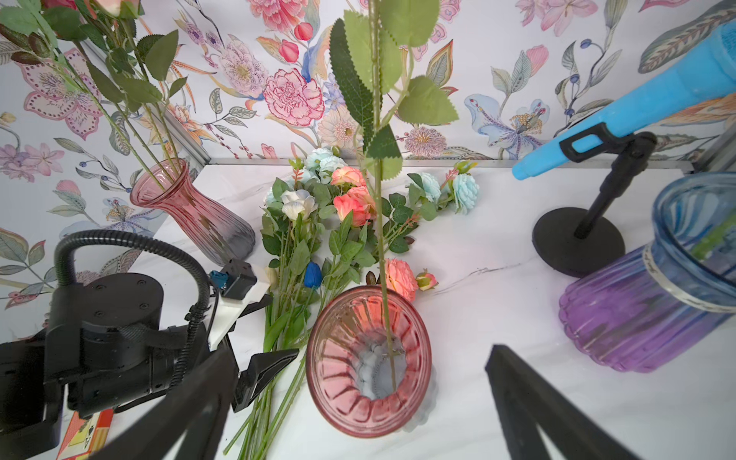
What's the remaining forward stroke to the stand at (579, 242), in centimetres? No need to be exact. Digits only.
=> 27
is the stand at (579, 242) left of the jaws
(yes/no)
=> no
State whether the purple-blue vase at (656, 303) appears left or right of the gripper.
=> right
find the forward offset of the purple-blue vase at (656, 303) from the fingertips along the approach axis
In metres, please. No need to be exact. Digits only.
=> 0.12
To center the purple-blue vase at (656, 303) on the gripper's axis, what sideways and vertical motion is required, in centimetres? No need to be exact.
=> 27 to the right, 8 down
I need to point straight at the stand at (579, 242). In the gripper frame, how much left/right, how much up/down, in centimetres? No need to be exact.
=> 33 to the right, 11 down
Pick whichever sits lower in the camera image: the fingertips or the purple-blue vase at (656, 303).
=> the fingertips
